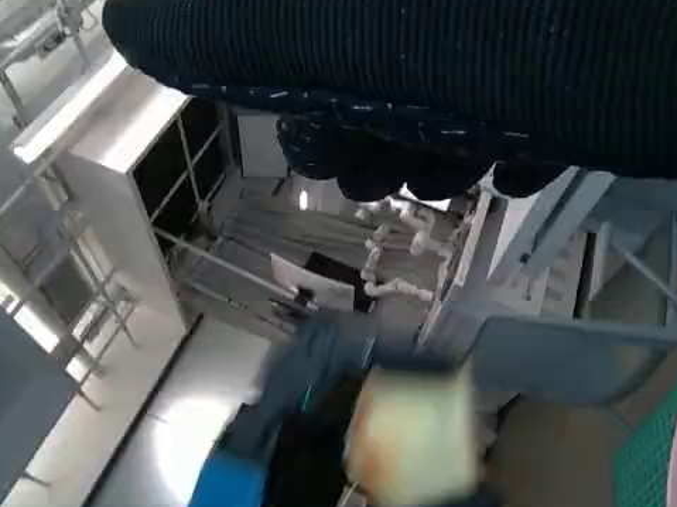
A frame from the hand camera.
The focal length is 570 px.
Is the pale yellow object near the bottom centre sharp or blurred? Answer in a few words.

It is blurred

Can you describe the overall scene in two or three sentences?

The view is a tilted look at an indoor space with pale walls, metal railings and frames, and white jointed equipment in the background. A dark ribbed object fills the top edge, and part of a green textured object shows at the lower right. Blurred yellowish, blue and dark shapes appear near the bottom centre.

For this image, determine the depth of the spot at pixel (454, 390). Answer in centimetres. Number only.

18.6

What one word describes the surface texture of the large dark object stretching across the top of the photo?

Ribbed

